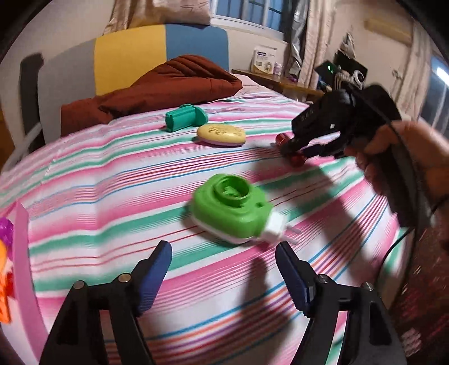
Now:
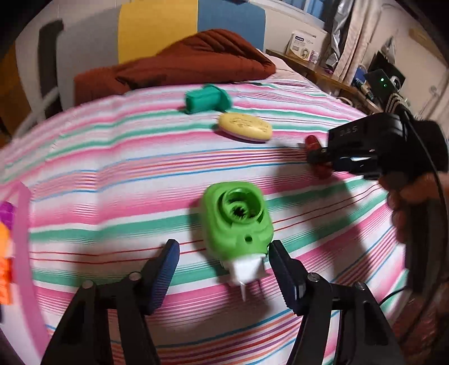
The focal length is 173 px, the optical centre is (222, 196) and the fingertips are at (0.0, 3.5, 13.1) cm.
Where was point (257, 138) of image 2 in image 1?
[233, 142]
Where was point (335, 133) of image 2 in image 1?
[298, 121]
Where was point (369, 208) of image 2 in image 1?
[347, 184]
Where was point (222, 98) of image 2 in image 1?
[198, 115]
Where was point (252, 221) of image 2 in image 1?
[245, 200]
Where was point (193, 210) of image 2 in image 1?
[187, 202]
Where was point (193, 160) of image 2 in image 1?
[180, 166]
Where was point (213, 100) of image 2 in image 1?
[190, 117]
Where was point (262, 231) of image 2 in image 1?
[255, 207]
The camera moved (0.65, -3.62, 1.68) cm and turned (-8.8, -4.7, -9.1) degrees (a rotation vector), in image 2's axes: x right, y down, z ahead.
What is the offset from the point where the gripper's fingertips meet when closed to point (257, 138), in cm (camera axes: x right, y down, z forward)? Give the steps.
Same point in image 1: (233, 142)
Lens distortion: small
With the camera's turn undone = (233, 142) rotated by (8.8, 4.7, 9.1) degrees = (260, 114)
Shift in y = 114 - 138 = -24 px
Pixels from centre = 114 - 196 = -82 px
Depth = (focal length × move down - pixels from centre × move ahead) / shift = (173 × (-3.62) - (-82) × 1.68) / (-24) = (-626.26 - (-137.76)) / (-24) = -488.5 / (-24) = 20.4 cm
Right of the camera ≈ 4.2 cm
Down from the camera ≈ -7.2 cm
Offset = (right, down, depth) - fingertips = (4.2, -7.2, 20.4) - (0.0, 3.5, 13.1) = (4.2, -10.7, 7.3) cm
Would closing now pinch that exact spot? no
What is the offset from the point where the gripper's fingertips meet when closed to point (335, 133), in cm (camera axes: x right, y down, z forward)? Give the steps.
Same point in image 1: (298, 121)
Lens distortion: large, but it has little effect on this depth
With the camera's turn undone = (298, 121) rotated by (8.8, 4.7, 9.1) degrees = (337, 99)
Shift in y = 99 - 133 = -34 px
Pixels from centre = 99 - 196 = -97 px
Depth = (focal length × move down - pixels from centre × move ahead) / shift = (173 × (-3.62) - (-97) × 1.68) / (-34) = (-626.26 - (-162.96)) / (-34) = -463.3 / (-34) = 13.6 cm
Right of the camera ≈ 11.2 cm
Down from the camera ≈ -6.2 cm
Offset = (right, down, depth) - fingertips = (11.2, -6.2, 13.6) - (0.0, 3.5, 13.1) = (11.2, -9.7, 0.5) cm
Would closing now pinch that exact spot? no
